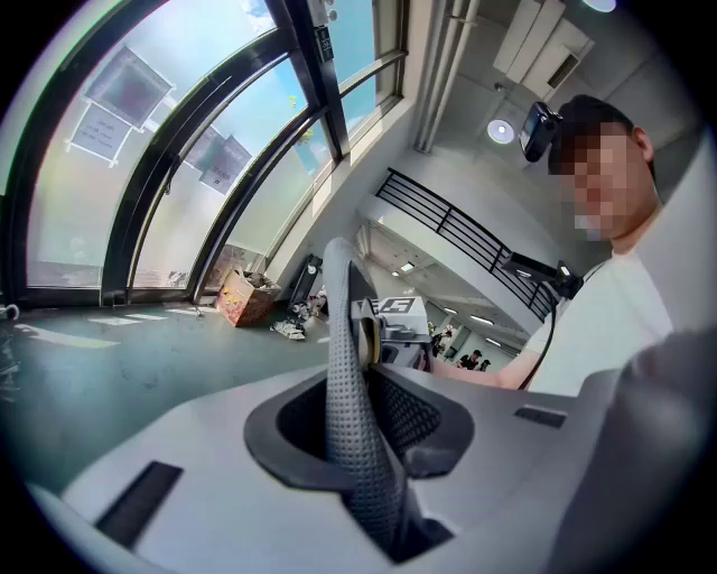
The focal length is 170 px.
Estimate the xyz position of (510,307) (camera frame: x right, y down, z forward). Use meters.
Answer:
(3.101, 0.451, 2.786)

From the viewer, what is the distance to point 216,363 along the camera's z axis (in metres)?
0.907

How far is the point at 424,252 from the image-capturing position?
2841 mm

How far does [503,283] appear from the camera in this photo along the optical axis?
277.7 cm

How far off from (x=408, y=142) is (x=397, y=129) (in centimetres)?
83.4

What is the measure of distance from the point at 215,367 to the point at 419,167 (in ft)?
12.967

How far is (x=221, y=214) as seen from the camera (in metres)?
1.036

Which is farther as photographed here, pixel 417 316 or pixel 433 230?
pixel 433 230

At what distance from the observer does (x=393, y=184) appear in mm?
2811

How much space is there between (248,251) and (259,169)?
35.25 inches

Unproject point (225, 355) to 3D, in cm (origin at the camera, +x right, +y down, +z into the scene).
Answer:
(-99.3, 52.4, 102.1)

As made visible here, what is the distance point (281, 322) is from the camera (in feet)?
6.702

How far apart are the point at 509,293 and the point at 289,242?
4.023m

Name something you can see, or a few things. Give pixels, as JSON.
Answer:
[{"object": "fabric", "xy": [350, 415]}]

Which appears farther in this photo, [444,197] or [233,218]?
[444,197]

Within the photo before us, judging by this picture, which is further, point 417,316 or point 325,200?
point 325,200

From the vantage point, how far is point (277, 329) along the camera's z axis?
1.806m

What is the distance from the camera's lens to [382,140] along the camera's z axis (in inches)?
75.21
